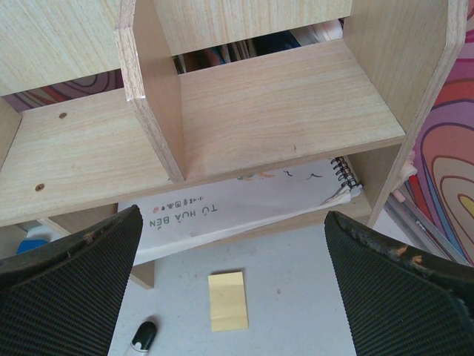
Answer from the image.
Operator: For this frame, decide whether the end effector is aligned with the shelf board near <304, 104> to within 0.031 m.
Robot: no
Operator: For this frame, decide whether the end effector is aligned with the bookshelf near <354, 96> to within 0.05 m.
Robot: no
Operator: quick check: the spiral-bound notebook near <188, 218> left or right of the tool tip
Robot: left
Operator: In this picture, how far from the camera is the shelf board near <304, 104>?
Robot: around 0.267 m
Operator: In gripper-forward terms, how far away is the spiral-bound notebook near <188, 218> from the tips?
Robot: around 0.108 m
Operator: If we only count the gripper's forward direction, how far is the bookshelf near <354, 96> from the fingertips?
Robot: around 0.146 m
